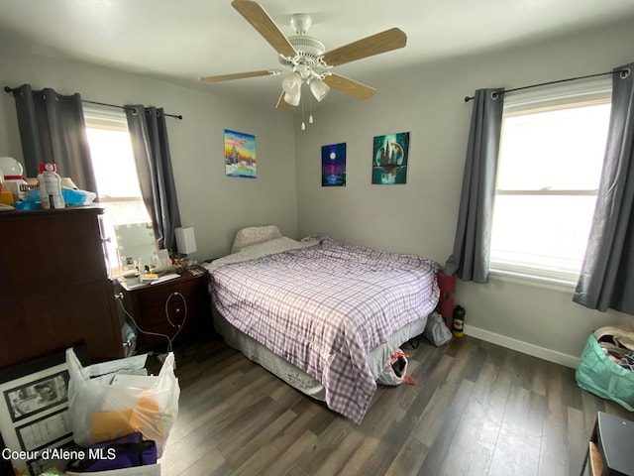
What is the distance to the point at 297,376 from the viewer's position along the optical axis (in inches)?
73.6

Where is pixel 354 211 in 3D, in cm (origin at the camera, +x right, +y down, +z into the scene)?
(46, -33, 330)

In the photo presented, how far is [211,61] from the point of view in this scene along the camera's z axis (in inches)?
84.4

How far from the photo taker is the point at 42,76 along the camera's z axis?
1.97m

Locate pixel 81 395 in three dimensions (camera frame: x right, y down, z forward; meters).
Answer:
(-1.01, 0.68, 1.14)

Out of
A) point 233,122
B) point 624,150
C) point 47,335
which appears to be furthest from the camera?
point 233,122

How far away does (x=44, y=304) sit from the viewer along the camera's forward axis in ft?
3.89

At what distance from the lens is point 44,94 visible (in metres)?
1.92

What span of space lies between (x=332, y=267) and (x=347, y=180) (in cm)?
125

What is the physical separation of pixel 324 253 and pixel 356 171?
107cm

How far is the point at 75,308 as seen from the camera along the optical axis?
1269 millimetres

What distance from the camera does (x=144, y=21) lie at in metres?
1.61

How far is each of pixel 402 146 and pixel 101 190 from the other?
2.88m

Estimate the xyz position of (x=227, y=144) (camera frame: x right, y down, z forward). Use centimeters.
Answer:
(-104, -109, 307)

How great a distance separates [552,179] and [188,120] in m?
3.36

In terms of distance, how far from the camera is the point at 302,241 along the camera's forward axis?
3564mm

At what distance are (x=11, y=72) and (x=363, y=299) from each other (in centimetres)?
293

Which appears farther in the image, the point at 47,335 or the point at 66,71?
the point at 66,71

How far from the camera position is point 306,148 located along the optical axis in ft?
12.1

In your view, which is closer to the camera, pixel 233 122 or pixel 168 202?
pixel 168 202

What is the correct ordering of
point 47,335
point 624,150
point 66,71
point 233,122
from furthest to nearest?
point 233,122
point 66,71
point 624,150
point 47,335

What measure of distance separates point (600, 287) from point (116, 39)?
12.4 feet

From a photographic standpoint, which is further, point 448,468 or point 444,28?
point 444,28
